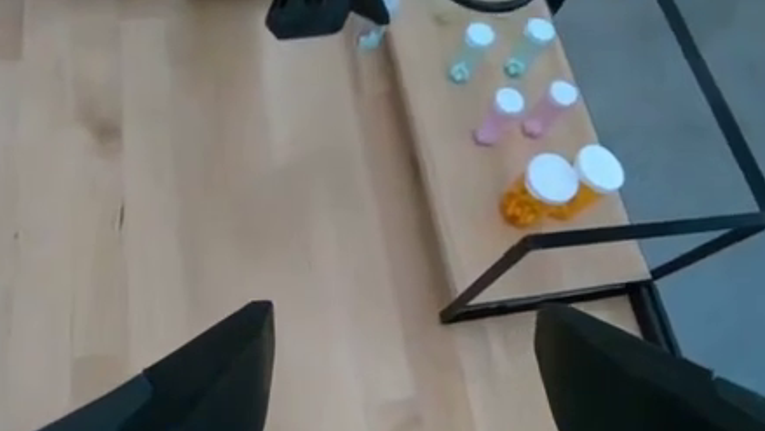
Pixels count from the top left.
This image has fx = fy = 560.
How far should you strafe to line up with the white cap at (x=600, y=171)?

right by 20.6cm

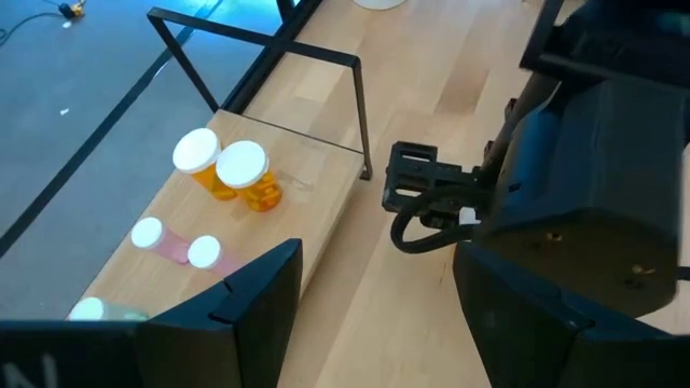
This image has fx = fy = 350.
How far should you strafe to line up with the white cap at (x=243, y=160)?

left by 10.4cm

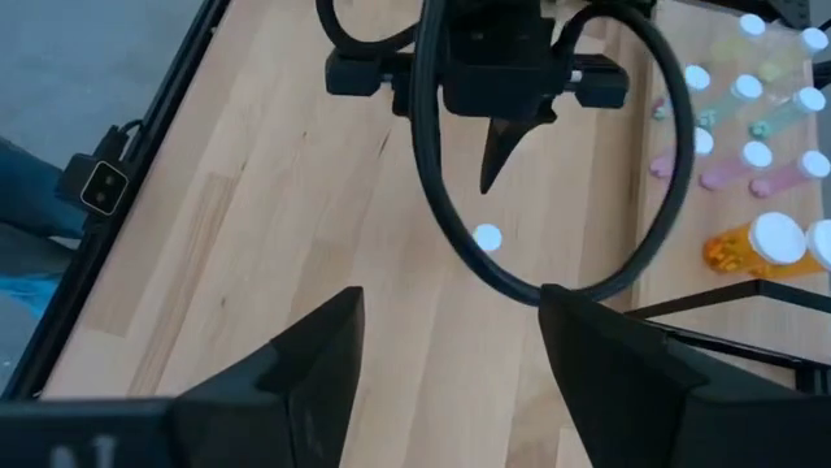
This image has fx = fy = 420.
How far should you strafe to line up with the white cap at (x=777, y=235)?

right by 30.1cm

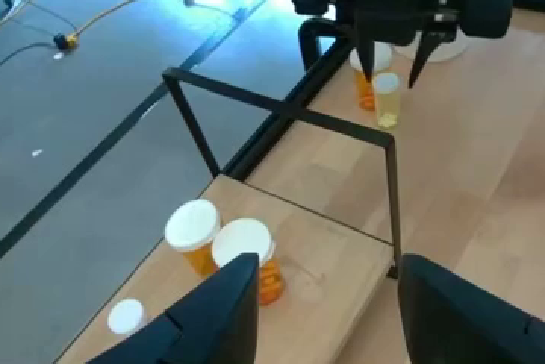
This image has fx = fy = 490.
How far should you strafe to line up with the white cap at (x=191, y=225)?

left by 8.3cm

